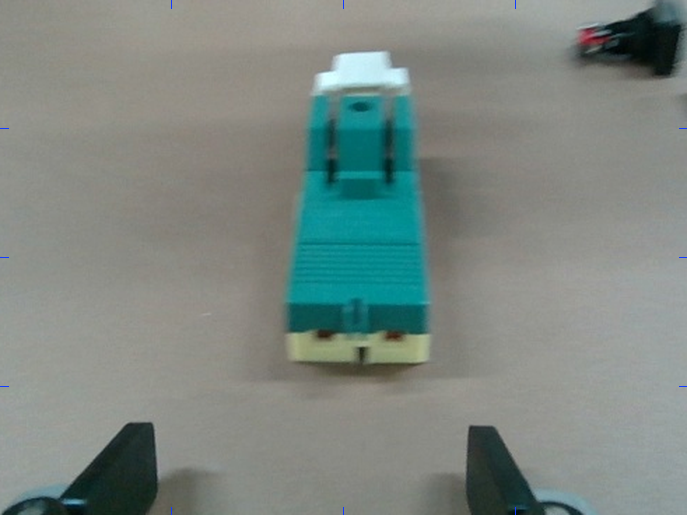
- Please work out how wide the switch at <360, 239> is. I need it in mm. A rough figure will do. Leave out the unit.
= 44
